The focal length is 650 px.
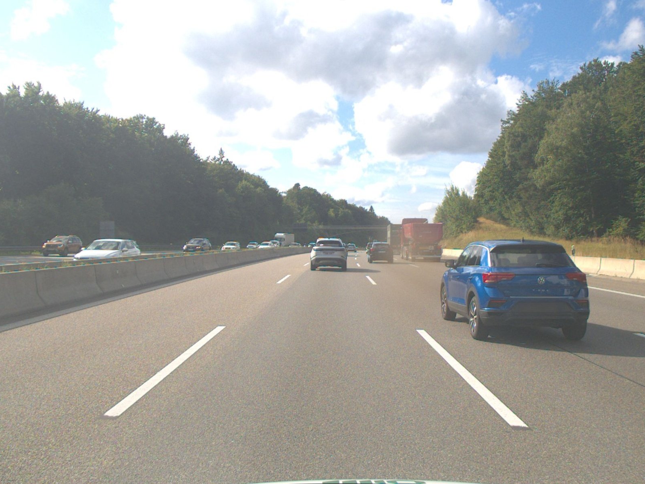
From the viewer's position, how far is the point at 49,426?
547cm

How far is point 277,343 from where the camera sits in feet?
32.2

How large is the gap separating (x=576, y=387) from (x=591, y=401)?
1.87 ft

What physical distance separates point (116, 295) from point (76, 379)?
11092 millimetres

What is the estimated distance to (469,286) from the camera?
1083 cm

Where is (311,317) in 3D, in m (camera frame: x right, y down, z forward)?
(-0.22, 1.45, 13.16)

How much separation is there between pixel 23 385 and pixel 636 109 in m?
71.9

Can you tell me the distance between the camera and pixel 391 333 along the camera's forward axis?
36.2 ft

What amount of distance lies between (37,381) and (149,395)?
1415 mm

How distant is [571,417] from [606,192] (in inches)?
3013

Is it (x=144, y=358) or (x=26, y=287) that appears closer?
(x=144, y=358)

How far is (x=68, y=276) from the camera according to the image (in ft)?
51.9

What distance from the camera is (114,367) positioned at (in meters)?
7.94

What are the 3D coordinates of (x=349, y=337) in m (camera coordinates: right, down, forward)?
(0.44, 1.47, 10.46)

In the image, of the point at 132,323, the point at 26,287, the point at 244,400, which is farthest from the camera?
the point at 26,287

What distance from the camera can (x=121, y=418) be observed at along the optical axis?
566 centimetres

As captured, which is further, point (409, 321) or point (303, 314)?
point (303, 314)

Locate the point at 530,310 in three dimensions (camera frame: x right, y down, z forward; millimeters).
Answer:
(2739, 867, 8519)

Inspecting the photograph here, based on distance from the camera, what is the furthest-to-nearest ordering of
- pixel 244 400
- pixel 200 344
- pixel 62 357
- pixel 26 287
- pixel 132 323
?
pixel 26 287
pixel 132 323
pixel 200 344
pixel 62 357
pixel 244 400

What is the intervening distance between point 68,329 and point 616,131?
71.2 meters

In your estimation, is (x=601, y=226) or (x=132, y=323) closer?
(x=132, y=323)

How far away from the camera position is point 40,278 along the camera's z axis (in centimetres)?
1443

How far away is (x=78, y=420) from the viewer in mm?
5651
